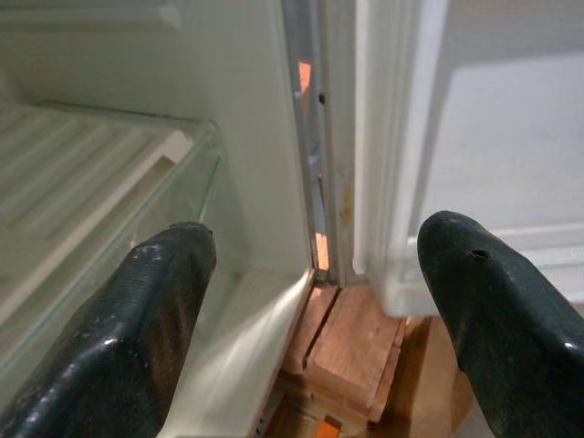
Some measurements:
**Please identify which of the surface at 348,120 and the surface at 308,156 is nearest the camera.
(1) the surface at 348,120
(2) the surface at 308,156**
(1) the surface at 348,120

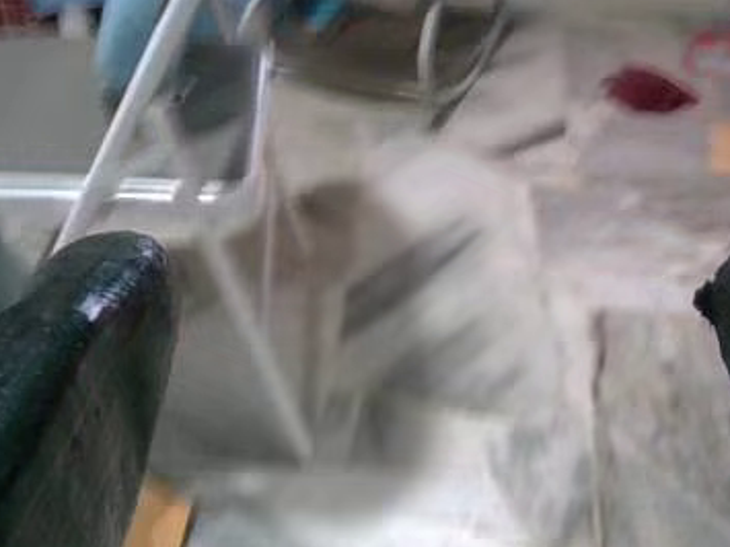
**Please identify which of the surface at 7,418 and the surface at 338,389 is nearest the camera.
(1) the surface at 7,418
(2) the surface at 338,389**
(1) the surface at 7,418

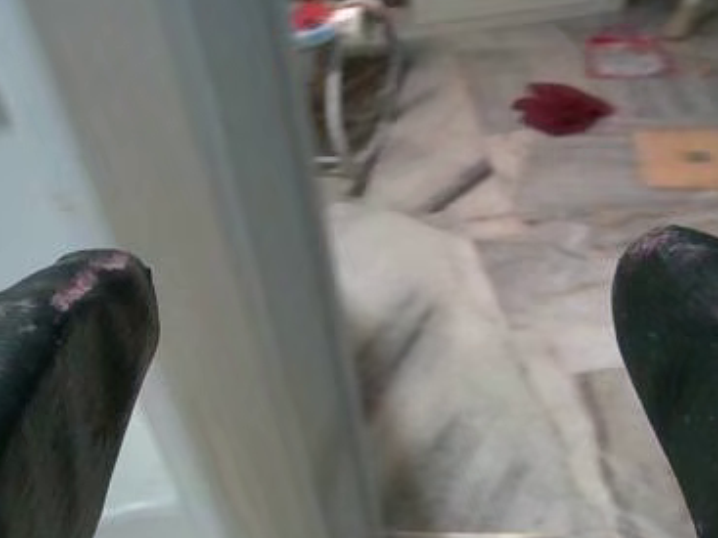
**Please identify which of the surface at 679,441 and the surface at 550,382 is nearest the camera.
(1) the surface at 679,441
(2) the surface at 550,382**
(1) the surface at 679,441

